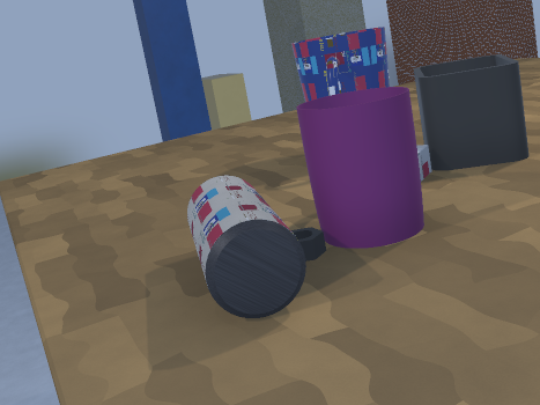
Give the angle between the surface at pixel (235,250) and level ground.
90°.
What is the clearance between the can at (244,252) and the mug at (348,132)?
32 mm.
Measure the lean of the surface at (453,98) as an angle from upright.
0°.
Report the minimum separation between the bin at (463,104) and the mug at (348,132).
89 mm.
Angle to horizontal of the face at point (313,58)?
86°.
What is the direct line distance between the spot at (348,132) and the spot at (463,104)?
193 mm.
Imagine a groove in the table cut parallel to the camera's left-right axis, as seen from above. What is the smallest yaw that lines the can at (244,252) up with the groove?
78°.
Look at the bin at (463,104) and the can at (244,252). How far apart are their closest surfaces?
186 mm.
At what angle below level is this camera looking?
15°.
